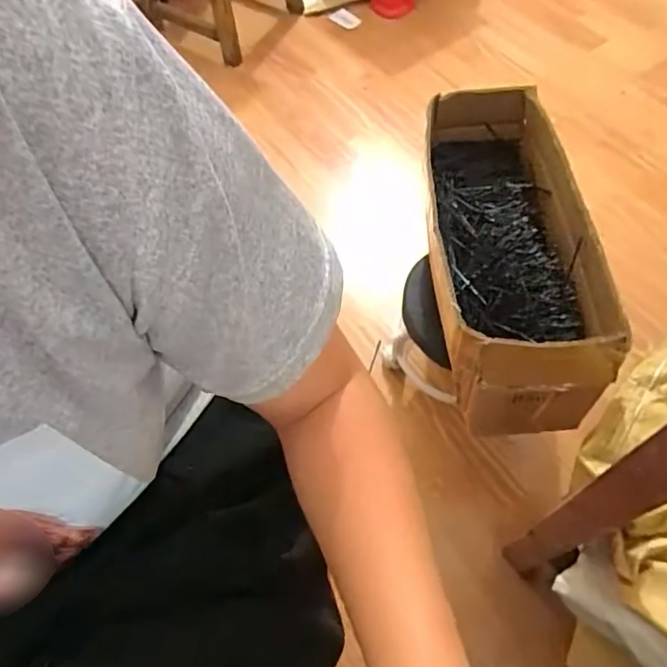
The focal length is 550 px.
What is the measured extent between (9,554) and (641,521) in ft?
1.960

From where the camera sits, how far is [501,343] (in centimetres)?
62.9

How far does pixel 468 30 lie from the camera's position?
1743 millimetres

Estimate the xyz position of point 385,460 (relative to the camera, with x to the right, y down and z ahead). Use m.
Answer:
(0.029, 0.070, 0.303)

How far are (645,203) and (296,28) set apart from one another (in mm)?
1250

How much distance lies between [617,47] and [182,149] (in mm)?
1823

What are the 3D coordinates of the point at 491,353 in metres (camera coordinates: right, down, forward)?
(0.187, 0.023, 0.648)

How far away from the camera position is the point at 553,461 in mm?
1022

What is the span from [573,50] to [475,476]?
1348 millimetres

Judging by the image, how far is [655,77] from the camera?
4.988 feet

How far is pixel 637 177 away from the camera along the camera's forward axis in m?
1.342

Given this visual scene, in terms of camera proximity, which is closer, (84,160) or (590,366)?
(84,160)

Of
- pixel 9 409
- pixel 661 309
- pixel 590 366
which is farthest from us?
pixel 661 309

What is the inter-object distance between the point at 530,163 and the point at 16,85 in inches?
35.29

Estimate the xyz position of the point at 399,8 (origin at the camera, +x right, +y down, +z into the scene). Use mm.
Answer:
(218, -1073, 1808)

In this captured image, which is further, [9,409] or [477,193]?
[477,193]

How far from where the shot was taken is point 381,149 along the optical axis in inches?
57.40

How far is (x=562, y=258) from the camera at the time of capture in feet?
2.574

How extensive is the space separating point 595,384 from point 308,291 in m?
0.525

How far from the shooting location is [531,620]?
826 mm

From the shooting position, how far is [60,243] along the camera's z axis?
0.162 meters

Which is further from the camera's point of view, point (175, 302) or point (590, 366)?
point (590, 366)

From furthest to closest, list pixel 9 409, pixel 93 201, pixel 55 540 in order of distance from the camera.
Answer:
pixel 55 540 → pixel 9 409 → pixel 93 201
